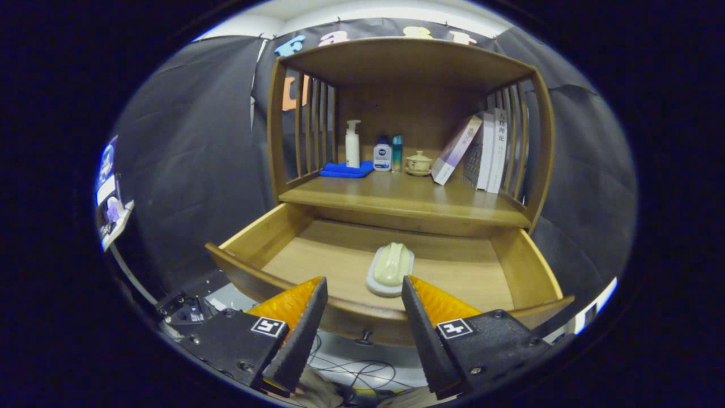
**Question:** Estimate the true distance between the lidded cup at pixel column 419, row 163 and the blue cloth at pixel column 346, row 169. Report lengths in cm.
**Answer:** 21.8

**Question:** Which would the camera see as farther away: the lidded cup at pixel column 419, row 163 or the wooden drawer at pixel column 510, row 258?
**Answer:** lidded cup

**Question:** How much farther off is the blue cloth at pixel column 346, row 169 than the surface at column 248, row 271 (cm)?
**Answer:** 36.6

